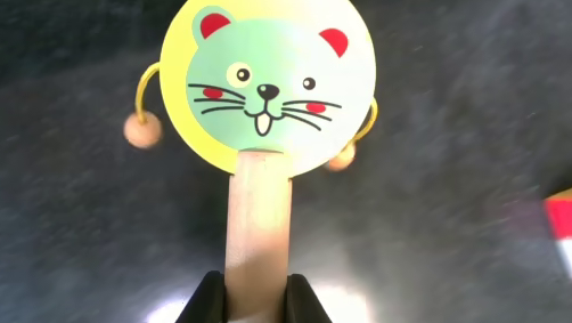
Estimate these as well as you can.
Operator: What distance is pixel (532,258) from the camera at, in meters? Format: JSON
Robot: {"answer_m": 0.236}
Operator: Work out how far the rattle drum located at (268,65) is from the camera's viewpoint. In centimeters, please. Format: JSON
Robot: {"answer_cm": 7.7}
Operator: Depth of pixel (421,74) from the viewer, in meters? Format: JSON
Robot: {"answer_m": 0.245}
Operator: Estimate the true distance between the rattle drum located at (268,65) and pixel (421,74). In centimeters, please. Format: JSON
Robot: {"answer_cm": 19.3}
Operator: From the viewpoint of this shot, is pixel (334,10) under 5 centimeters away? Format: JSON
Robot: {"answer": false}
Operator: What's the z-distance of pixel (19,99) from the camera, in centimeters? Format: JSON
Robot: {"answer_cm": 20.3}
